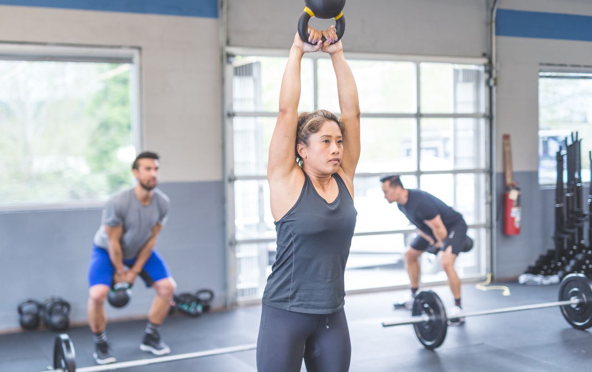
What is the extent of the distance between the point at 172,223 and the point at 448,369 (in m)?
2.55

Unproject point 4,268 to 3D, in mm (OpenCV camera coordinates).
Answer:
(-2189, 622, 4418)

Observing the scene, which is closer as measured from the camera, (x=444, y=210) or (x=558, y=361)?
(x=558, y=361)

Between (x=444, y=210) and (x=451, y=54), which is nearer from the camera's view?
(x=444, y=210)

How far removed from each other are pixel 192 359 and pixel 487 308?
253cm

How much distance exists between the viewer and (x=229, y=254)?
5.04 metres

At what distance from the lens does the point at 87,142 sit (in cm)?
473

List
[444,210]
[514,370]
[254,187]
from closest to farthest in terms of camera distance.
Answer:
[514,370], [444,210], [254,187]

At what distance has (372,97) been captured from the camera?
18.4ft

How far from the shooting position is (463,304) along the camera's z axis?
16.6 feet

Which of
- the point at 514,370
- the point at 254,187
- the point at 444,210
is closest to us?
the point at 514,370

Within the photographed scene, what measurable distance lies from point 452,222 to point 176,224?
2.22 meters

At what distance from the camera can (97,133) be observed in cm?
475

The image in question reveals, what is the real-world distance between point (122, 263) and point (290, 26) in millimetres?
2629

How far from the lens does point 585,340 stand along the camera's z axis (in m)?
3.79

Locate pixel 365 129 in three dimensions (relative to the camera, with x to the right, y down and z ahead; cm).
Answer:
(66, -53, 558)

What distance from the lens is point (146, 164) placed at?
364cm

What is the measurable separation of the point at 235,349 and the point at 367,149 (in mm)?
3076

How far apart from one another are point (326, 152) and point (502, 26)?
501 centimetres

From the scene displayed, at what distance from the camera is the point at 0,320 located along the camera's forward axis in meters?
4.40

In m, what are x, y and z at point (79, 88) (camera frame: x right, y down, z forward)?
(-1.73, -0.78, 4.71)

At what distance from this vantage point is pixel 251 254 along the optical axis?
5219 mm
